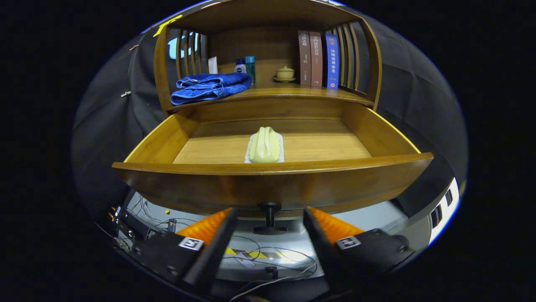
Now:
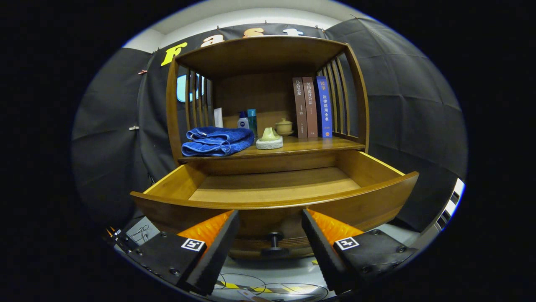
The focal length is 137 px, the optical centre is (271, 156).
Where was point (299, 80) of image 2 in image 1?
[305, 33]
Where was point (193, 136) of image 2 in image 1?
[183, 84]
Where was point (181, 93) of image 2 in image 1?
[172, 52]
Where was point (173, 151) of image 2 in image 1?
[161, 103]
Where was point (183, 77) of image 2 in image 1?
[175, 38]
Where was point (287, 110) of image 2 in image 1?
[290, 59]
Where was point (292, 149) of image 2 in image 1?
[293, 93]
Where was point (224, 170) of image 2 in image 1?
[217, 119]
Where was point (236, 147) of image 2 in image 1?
[230, 89]
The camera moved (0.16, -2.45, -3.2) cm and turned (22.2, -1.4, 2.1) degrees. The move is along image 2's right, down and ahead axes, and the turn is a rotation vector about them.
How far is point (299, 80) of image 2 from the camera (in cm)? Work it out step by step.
In image 1: (305, 33)
Lens distortion: too large to triangulate
Estimated depth ≈ 41.7 cm
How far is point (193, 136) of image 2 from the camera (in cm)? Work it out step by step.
In image 1: (183, 84)
Lens distortion: too large to triangulate
Estimated depth ≈ 35.4 cm
